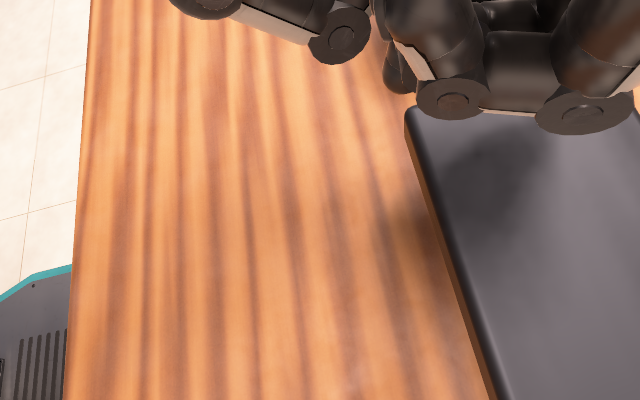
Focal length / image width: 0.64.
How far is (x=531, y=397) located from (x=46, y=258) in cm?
147.0

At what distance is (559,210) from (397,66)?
141 millimetres

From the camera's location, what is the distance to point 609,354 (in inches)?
8.29

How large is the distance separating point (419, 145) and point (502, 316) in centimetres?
11.8

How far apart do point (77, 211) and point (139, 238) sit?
0.084m

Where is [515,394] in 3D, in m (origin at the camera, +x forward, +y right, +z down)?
(0.212, 0.100, 0.100)

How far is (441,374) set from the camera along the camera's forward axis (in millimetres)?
302

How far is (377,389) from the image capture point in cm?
30.6

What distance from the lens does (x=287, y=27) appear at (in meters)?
0.138

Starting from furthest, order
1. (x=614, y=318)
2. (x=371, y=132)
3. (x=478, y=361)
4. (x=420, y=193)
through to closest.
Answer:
(x=371, y=132) → (x=420, y=193) → (x=478, y=361) → (x=614, y=318)

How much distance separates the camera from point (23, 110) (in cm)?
159.0

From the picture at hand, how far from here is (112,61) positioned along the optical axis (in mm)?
498

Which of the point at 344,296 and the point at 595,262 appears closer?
the point at 595,262

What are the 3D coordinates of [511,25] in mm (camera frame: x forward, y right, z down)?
(110, 51, -46)

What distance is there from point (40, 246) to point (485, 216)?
1479 millimetres

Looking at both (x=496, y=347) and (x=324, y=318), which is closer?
(x=496, y=347)

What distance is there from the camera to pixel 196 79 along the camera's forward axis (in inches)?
18.13

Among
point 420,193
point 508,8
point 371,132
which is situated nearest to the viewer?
point 508,8

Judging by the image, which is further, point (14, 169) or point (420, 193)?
point (14, 169)

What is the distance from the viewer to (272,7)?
12.9 cm

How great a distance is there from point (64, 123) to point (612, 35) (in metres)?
1.774

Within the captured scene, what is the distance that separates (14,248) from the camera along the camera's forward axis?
4.416 ft

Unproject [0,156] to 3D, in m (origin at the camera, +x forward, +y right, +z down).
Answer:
(1.519, -1.176, -0.160)
